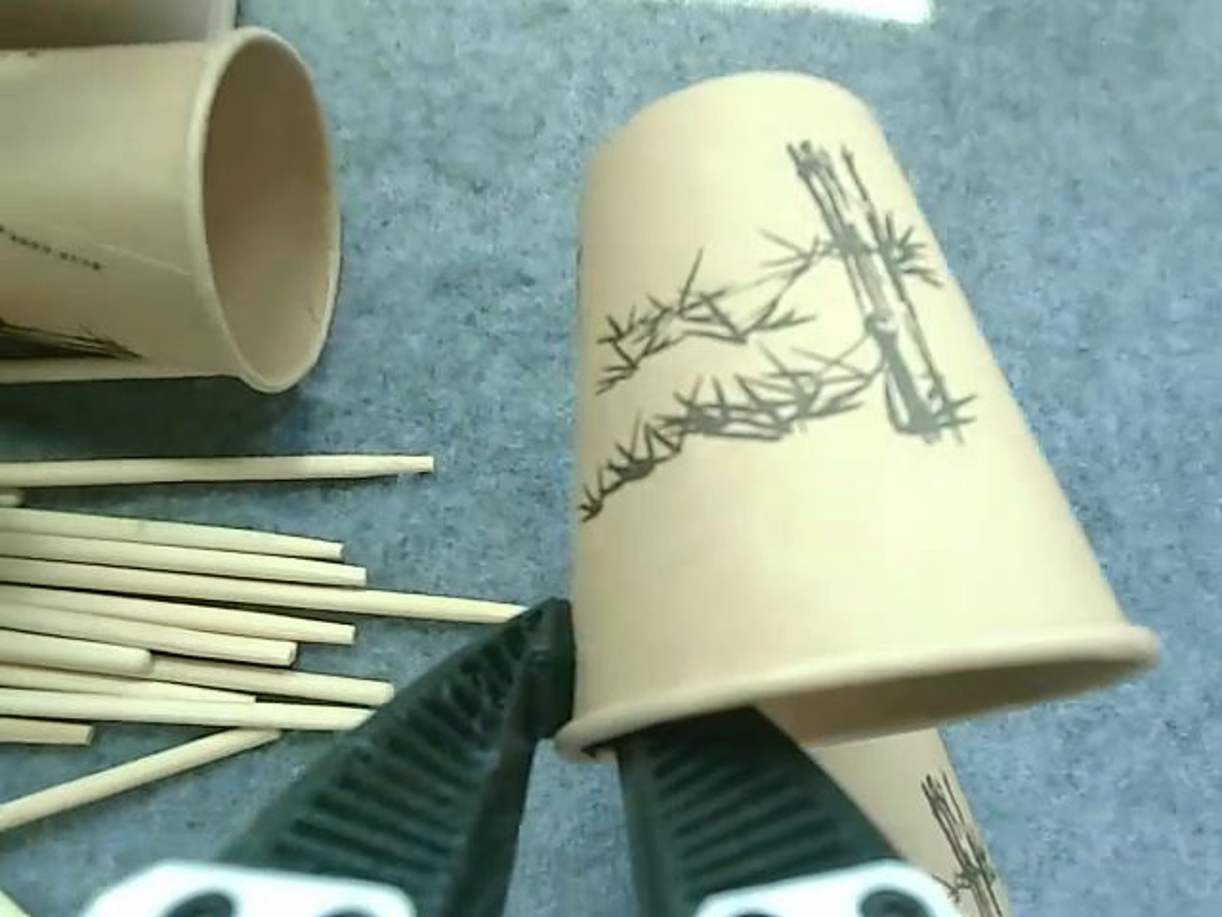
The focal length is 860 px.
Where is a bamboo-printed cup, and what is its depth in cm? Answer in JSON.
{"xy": [825, 530], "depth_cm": 9.1}
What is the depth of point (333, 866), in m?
0.08
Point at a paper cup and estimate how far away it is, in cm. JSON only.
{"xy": [172, 214], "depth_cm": 15.1}
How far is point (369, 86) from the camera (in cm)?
23.3
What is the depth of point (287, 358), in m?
0.20
